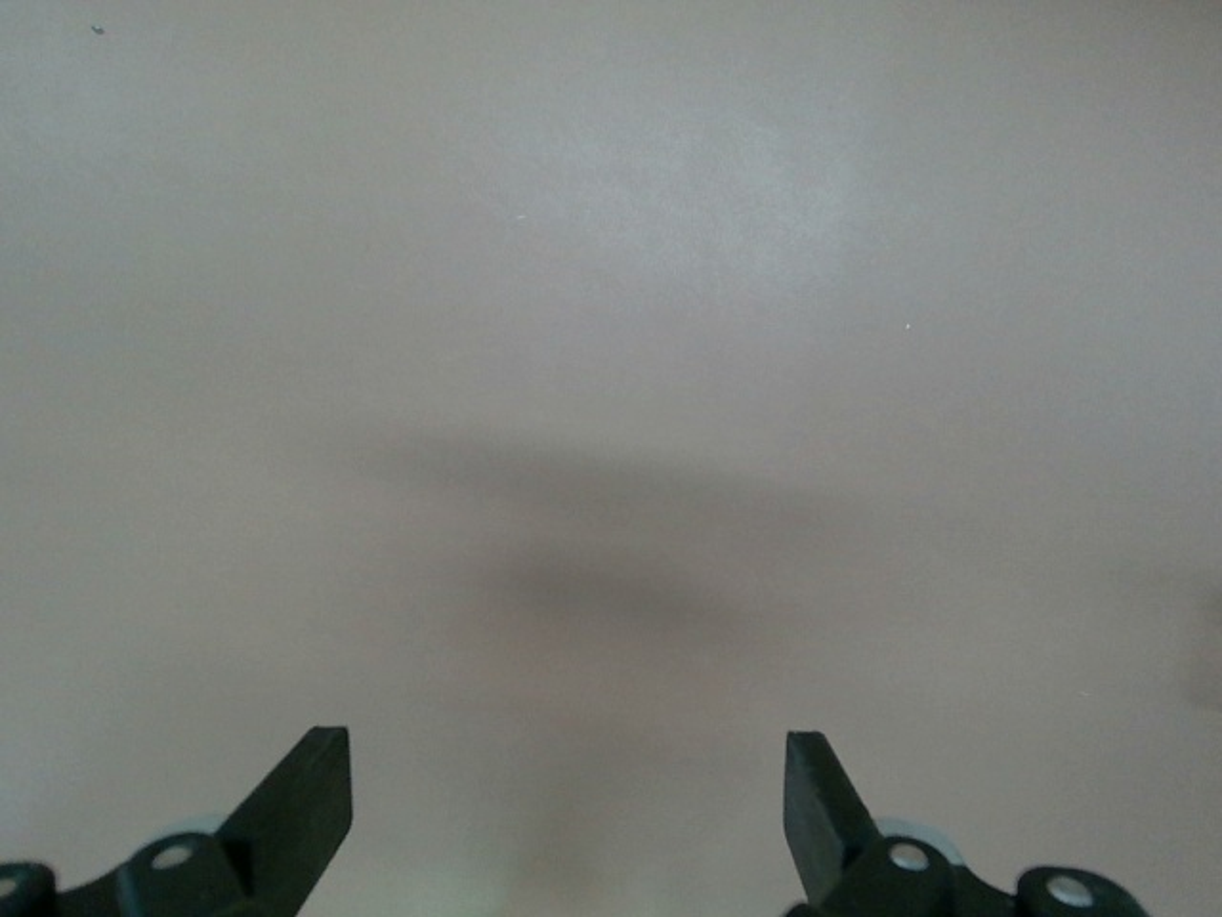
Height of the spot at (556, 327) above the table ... 0 centimetres
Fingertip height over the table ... 38 centimetres
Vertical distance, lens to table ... 53 centimetres
